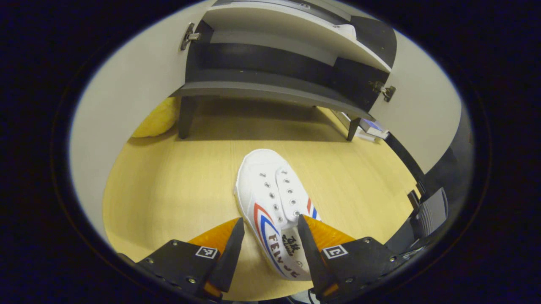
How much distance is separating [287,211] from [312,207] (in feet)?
0.119

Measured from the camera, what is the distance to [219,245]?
0.256 ft

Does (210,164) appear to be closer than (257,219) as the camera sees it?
No

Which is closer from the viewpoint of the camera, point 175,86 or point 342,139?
point 175,86

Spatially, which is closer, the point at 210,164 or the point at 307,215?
the point at 307,215

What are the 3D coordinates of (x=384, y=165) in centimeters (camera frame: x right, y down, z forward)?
(40.6, 4.8, 35.3)

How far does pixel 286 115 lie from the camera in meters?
0.409

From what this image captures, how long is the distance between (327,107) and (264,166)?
0.624 ft

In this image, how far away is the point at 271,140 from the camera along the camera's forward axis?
0.980 ft

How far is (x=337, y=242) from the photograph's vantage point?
0.077 m

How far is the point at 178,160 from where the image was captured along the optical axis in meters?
0.202

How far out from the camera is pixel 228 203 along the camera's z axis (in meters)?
0.176

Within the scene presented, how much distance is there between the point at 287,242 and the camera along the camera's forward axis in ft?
0.419

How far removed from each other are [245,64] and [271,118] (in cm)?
22.6

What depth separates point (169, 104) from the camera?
0.637 feet

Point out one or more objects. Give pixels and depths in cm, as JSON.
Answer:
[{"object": "shoe cabinet", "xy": [270, 80], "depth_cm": 26.3}, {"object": "wooden table", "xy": [169, 190], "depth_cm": 15.9}]

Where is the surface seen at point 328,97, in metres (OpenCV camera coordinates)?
(0.140, -0.154, 0.278)

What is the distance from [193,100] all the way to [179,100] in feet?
0.158
